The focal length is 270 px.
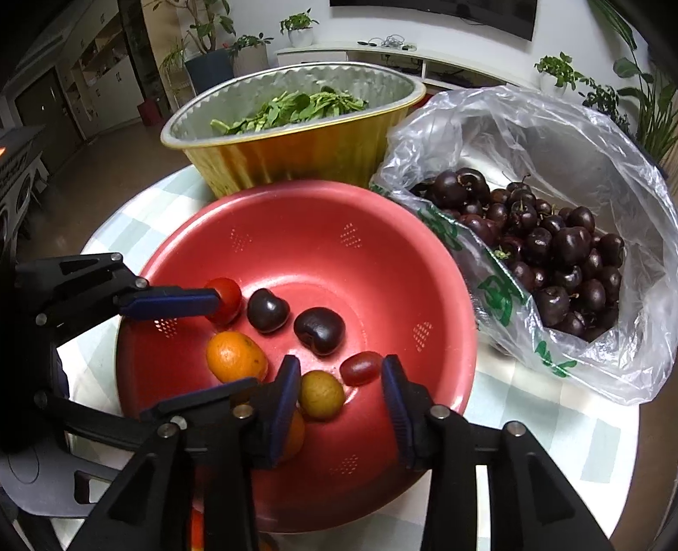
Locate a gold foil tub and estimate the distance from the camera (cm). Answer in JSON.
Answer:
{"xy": [296, 156], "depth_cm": 15.8}

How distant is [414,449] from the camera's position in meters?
0.06

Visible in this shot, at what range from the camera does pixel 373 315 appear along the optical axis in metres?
0.17

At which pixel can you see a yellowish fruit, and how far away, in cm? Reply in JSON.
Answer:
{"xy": [322, 394], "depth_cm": 12.7}

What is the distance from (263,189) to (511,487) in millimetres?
197

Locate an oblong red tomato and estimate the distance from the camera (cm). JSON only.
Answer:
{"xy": [359, 368], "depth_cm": 14.2}

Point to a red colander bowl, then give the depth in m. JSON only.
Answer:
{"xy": [322, 229], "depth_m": 0.178}

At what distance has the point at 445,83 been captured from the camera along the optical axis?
1.21m

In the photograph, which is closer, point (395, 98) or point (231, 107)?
point (395, 98)

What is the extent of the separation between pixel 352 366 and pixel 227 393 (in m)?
0.07

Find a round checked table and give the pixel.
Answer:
(555, 440)

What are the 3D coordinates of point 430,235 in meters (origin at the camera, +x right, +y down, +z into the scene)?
(0.049, -0.022, 0.137)

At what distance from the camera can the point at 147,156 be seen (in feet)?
4.77

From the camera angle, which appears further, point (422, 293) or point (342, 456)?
point (422, 293)

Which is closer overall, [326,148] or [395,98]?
[326,148]

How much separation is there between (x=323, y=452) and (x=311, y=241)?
0.14 m

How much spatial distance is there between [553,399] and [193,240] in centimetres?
28.2

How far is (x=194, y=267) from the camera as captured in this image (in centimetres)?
16.2

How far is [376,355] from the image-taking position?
0.485ft

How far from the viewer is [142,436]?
0.06 meters

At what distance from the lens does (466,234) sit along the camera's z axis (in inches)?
5.05

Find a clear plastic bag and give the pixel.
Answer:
[598, 139]

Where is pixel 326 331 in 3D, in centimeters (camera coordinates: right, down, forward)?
(-0.7, 3.2, 14.7)
